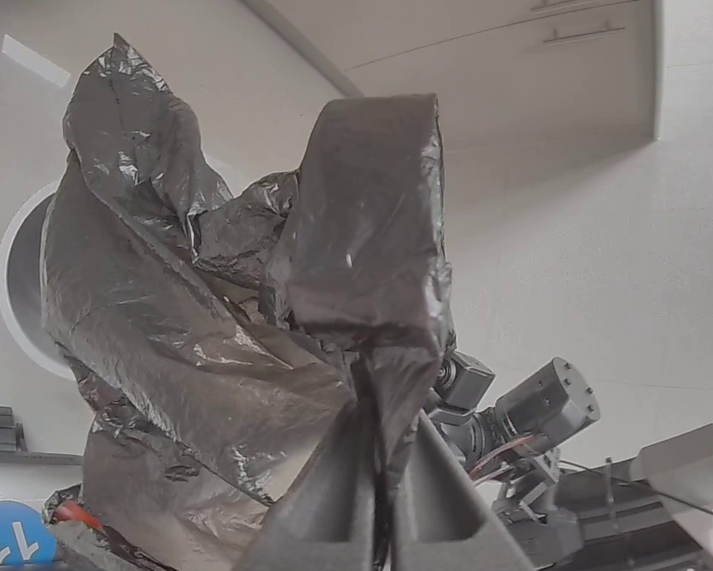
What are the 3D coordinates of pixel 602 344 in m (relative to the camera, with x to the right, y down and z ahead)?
(0.519, 0.145, 0.709)

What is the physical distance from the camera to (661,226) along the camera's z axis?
0.658m

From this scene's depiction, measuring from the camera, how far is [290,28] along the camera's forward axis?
2.350ft

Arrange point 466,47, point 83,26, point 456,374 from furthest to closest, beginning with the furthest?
point 466,47 > point 83,26 > point 456,374

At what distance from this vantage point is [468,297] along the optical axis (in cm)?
92.9

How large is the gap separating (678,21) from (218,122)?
1.249 m

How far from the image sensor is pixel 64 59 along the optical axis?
43.3 centimetres

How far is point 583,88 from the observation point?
2.043 ft

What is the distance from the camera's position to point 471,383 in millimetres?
243

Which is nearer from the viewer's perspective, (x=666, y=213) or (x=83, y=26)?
(x=83, y=26)

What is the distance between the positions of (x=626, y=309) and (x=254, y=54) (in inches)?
39.14

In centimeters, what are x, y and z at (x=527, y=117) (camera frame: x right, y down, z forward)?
(41.6, -39.3, 77.5)

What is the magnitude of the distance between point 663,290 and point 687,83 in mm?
542

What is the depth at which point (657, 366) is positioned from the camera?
2.059 feet

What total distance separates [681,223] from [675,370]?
1.023 ft

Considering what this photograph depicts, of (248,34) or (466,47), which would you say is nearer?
(466,47)

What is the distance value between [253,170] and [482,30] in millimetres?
555

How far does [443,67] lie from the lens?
0.682m

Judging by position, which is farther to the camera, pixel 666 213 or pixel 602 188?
pixel 602 188

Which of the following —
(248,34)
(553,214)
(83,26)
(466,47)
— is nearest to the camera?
(83,26)

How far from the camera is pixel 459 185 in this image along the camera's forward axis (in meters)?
1.003

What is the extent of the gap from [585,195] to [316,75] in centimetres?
75.2

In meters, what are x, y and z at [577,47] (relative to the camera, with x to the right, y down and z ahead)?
(0.413, -0.423, 0.522)
